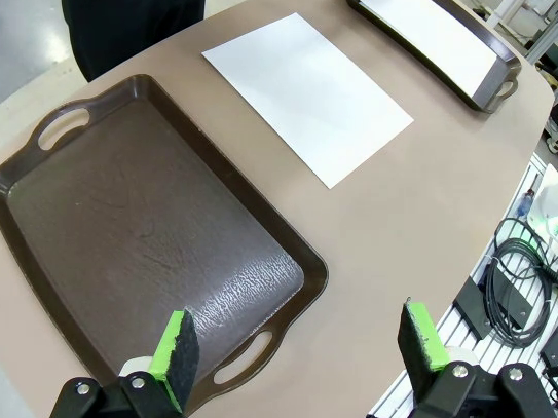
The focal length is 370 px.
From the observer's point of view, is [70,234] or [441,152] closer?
[70,234]

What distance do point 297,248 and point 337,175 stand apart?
0.431ft

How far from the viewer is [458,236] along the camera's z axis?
0.52 meters

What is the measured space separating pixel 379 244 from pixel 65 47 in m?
1.72

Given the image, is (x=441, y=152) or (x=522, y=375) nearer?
(x=522, y=375)

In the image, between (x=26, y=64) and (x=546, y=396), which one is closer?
(x=546, y=396)

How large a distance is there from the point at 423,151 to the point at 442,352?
20.25 inches

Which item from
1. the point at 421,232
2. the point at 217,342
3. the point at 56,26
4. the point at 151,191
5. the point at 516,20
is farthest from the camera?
the point at 516,20

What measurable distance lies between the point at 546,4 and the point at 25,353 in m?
3.69

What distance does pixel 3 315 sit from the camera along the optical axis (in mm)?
358

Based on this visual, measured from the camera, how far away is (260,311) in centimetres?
42.3

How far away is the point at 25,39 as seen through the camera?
4.706 feet

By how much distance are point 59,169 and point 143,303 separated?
0.21 m

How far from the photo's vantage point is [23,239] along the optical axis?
39.2 cm

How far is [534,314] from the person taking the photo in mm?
650

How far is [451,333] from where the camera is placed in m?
0.61

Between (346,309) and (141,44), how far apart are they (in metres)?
0.69

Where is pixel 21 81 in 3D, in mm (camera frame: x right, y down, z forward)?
(-1190, -577, 1346)

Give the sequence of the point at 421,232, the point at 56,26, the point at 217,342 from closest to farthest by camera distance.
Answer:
the point at 217,342 → the point at 421,232 → the point at 56,26

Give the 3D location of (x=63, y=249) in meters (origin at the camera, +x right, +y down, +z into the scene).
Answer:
(-0.264, 0.050, 0.401)

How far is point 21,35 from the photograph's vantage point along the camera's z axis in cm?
143.8

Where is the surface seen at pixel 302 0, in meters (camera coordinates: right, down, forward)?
(0.044, -0.407, 0.648)

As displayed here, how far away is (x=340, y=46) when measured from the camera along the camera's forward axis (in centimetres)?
61.4
